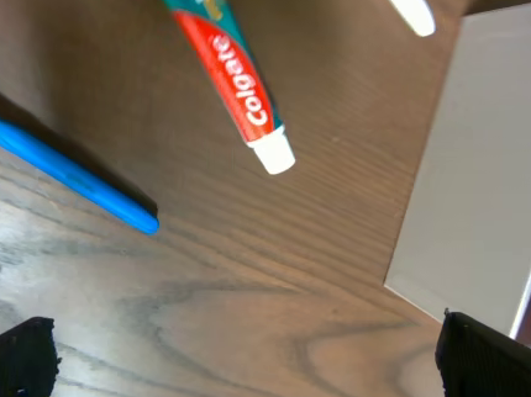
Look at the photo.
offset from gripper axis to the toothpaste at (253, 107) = 0.8 cm right; 2.3 cm up
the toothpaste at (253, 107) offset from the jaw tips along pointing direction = 12.8 cm
